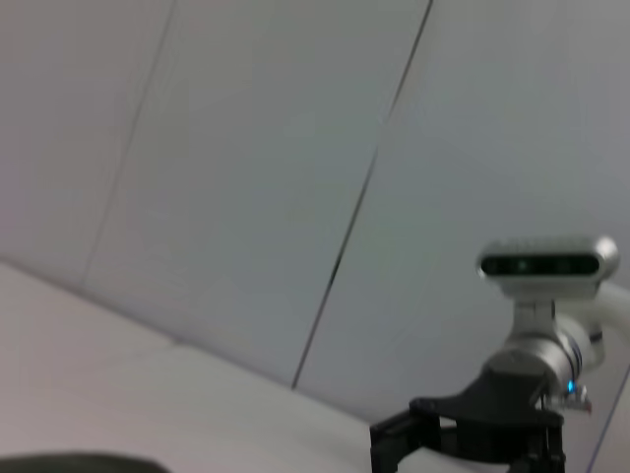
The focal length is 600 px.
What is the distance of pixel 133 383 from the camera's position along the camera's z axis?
26.94 inches

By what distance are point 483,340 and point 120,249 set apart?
1.844 ft

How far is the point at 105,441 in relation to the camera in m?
0.531

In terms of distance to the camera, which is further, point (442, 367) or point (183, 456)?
point (442, 367)

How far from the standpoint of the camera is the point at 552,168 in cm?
77.6

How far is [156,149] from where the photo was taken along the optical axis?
0.939 meters

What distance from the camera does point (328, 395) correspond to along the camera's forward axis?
0.849m

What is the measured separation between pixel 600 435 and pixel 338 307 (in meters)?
0.368

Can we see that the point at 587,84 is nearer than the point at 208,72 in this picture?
Yes

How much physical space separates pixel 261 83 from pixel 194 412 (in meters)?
0.485

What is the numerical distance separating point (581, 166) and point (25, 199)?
2.778ft

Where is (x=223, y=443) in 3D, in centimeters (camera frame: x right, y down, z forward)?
(-8.5, 20.5, 60.8)

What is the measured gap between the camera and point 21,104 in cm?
100.7

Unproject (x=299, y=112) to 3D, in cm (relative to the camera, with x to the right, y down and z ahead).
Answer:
(-1.3, -18.6, 87.6)

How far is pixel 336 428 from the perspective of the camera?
0.762m

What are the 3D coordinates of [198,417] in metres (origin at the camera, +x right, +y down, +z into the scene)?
(-0.119, 0.191, 0.651)

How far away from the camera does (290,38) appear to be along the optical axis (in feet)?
2.900

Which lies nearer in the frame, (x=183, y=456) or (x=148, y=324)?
(x=183, y=456)

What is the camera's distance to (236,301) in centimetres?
89.3

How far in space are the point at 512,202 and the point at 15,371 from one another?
2.022 ft

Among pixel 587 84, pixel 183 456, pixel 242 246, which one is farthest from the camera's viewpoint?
pixel 242 246

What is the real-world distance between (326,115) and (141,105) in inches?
11.88

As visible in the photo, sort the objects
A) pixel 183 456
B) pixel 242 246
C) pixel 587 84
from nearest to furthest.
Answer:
pixel 183 456
pixel 587 84
pixel 242 246
